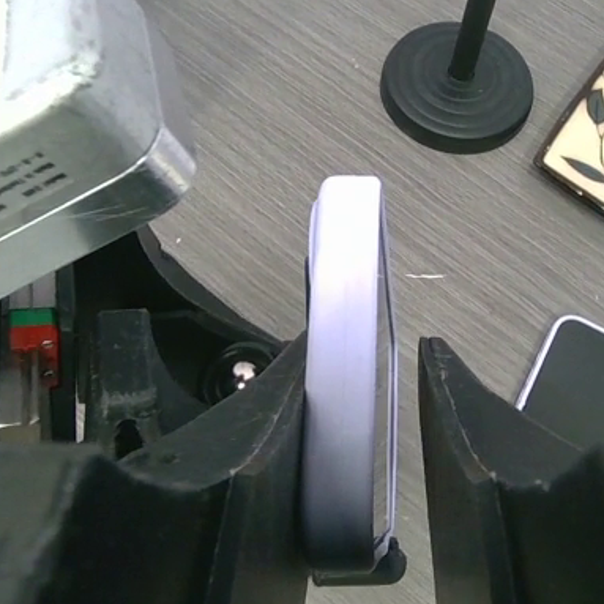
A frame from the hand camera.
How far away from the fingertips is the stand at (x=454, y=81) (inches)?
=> 13.1 inches
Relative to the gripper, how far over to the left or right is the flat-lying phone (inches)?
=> right 5.0 inches
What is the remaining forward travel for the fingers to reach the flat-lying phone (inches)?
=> 4.1 inches
